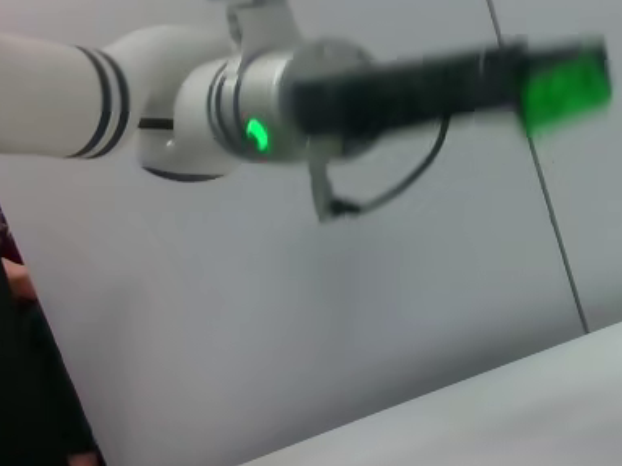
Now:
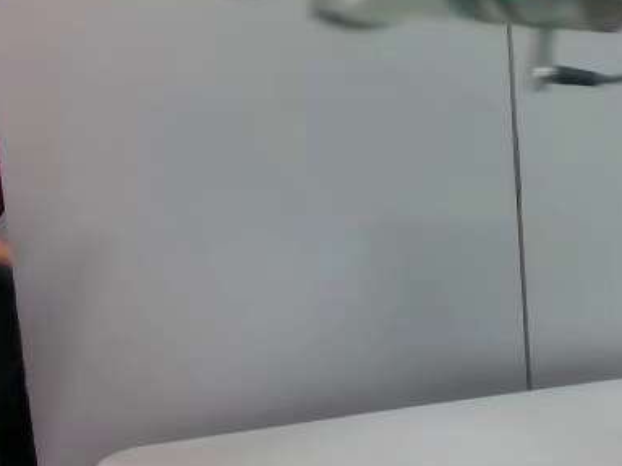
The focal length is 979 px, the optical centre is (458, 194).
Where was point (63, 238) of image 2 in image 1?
[91, 290]
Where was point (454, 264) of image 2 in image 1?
[481, 226]
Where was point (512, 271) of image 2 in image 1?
[541, 218]
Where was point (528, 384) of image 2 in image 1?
[584, 325]
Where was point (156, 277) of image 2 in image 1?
[190, 307]
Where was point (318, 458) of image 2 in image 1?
[385, 452]
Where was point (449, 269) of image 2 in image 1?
[477, 232]
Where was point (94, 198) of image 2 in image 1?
[110, 244]
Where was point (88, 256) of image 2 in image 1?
[119, 302]
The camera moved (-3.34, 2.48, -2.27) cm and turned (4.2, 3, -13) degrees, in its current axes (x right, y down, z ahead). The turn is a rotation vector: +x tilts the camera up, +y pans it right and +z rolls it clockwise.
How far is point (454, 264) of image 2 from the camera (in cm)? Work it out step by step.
Same point in image 1: (481, 226)
Lens distortion: small
Corrected for the turn = (481, 226) rotated by (-4.2, -3, 13) degrees = (414, 296)
Parallax in x = 414 - 454 = -40 px
Pixels from centre = 414 - 458 = -44 px
Depth = (focal length * move right - pixels from centre * move ahead) / parallax = (979 * (-3.34) - (-44) * (-2.27)) / (-40) = (-3269.86 - 99.88) / (-40) = -3369.74 / (-40) = 84.2 cm
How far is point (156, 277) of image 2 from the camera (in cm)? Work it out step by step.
Same point in image 1: (190, 307)
Lens distortion: small
Corrected for the turn = (190, 307) rotated by (-4.2, -3, 13) degrees = (104, 311)
Parallax in x = 104 - 156 = -52 px
Pixels from centre = 104 - 458 = -354 px
Depth = (focal length * move right - pixels from centre * move ahead) / parallax = (979 * (-3.34) - (-354) * (-2.27)) / (-52) = (-3269.86 - 803.58) / (-52) = -4073.44 / (-52) = 78.3 cm
